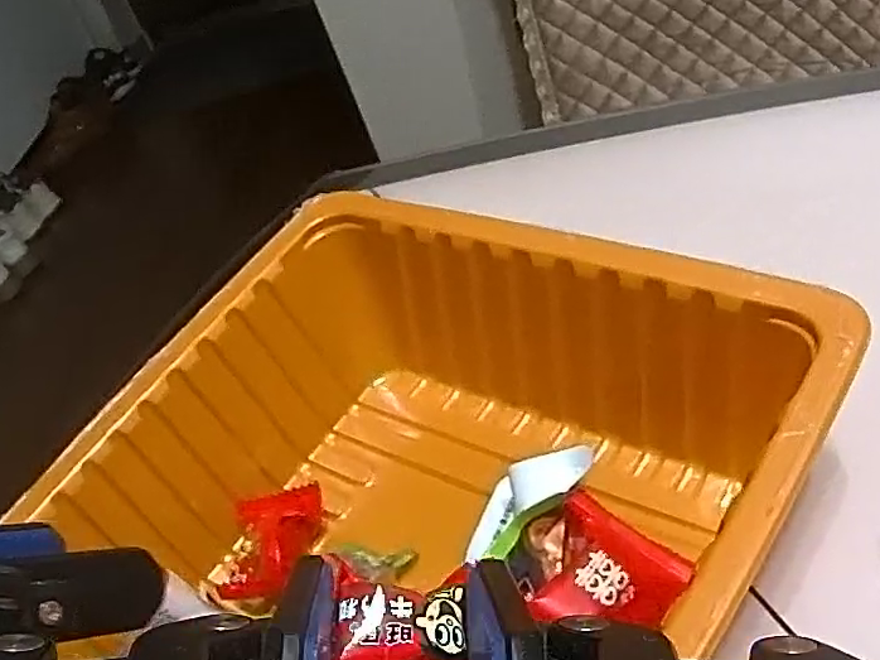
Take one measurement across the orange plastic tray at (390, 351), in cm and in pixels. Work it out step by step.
Physical size ≈ 11.4 cm
Edges: (413, 548), (479, 217)
Size in pixels = √((479 - 413)² + (548 - 217)²) = 338 px
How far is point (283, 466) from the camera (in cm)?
35.1
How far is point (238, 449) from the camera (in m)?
0.34
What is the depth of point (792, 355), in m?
0.25
